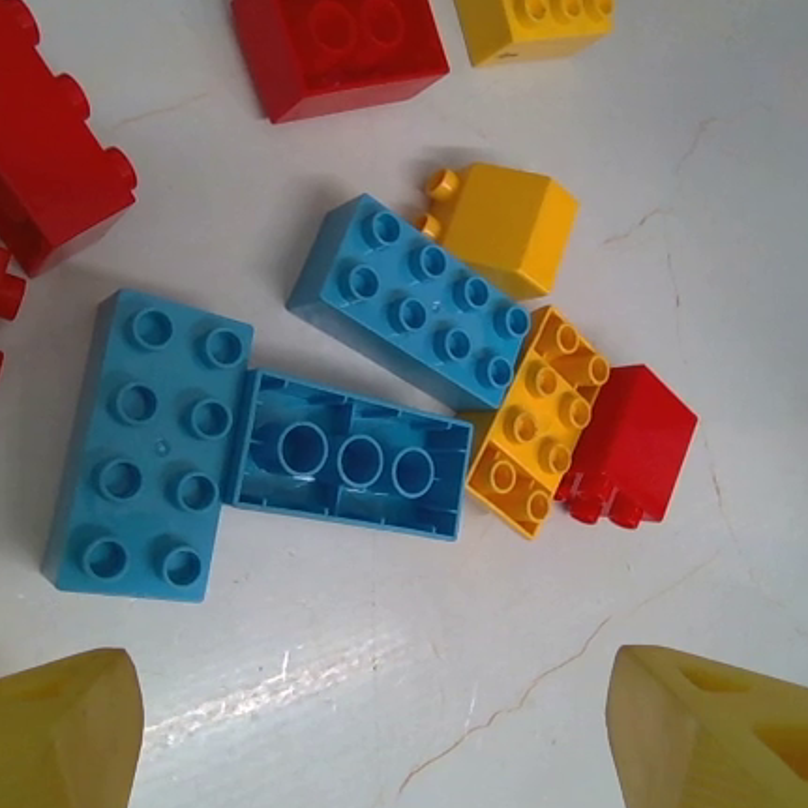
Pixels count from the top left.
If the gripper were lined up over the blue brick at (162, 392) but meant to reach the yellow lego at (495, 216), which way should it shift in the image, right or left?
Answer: right
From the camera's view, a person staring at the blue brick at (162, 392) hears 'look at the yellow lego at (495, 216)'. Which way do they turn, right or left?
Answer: right
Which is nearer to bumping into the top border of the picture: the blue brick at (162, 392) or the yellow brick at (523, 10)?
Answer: the yellow brick
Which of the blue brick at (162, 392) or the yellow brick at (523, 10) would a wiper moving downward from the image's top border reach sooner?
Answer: the yellow brick
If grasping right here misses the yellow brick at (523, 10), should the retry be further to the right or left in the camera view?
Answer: right
